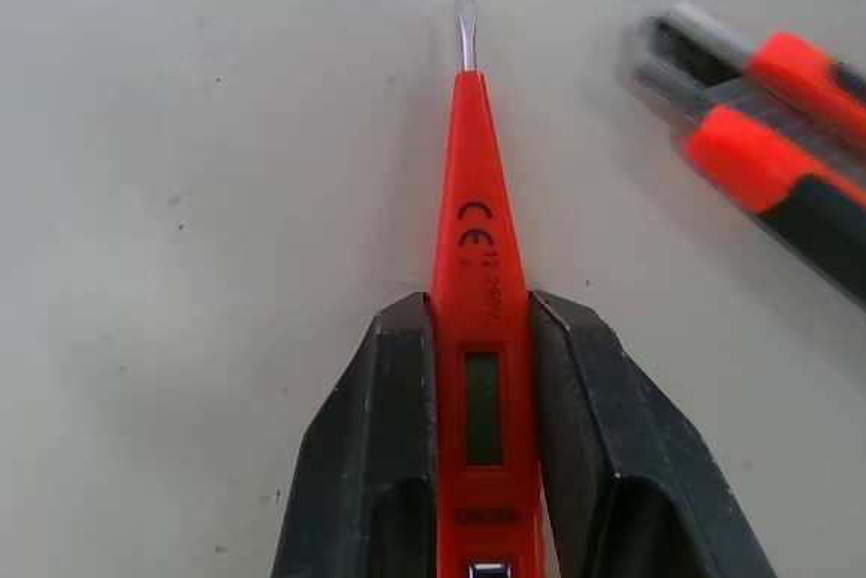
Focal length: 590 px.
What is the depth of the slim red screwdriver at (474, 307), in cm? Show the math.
True span ≈ 1.5 cm
Edges: (431, 308), (527, 306)
Apparent span = √((527 − 431)² + (308 − 306)²) = 96 px
Depth = focal length × true span ÷ apparent span = 590 × 1.5 ÷ 96 = 9.2 cm
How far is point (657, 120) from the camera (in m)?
0.108
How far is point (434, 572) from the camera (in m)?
0.065
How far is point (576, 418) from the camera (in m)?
0.068
